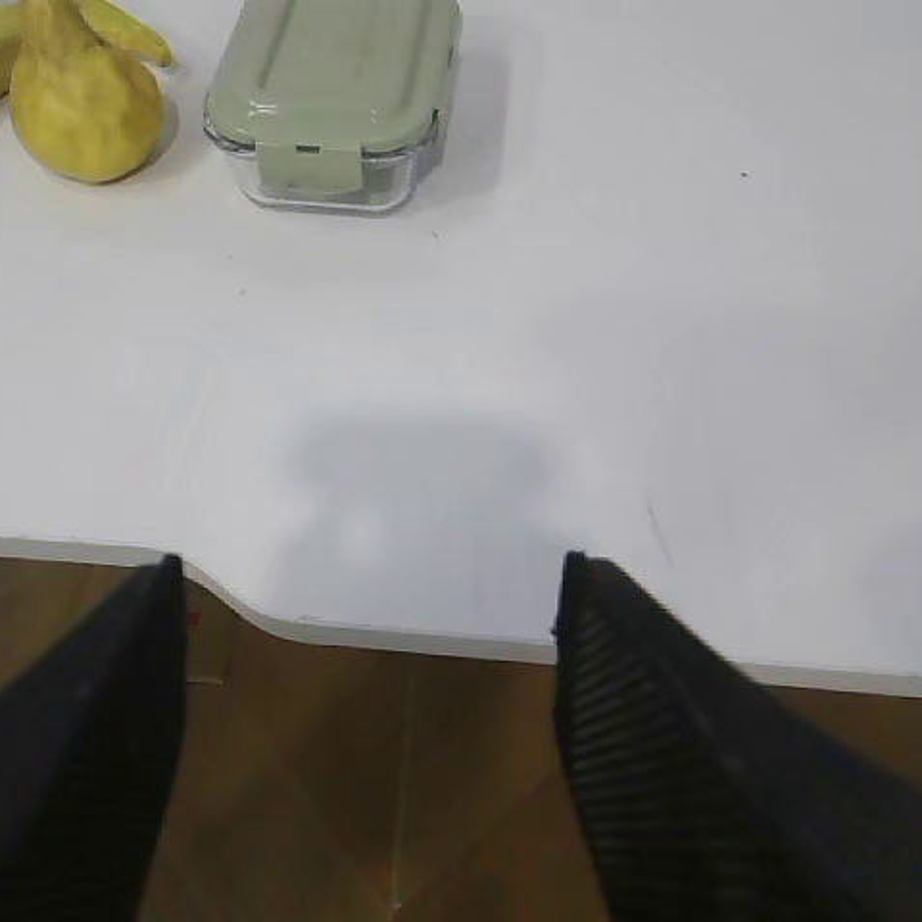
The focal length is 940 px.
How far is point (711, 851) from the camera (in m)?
0.07
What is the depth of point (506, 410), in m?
0.37
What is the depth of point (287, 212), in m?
0.44
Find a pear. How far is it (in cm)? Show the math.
Location: (87, 100)
Endpoints: (10, 91), (160, 91)
Span in the image = 160 - 10 = 150 px
Real span ~ 6.6 cm
Distance = focal length * real span / span in the image = 940 * 6.6 / 150 = 41.4 cm
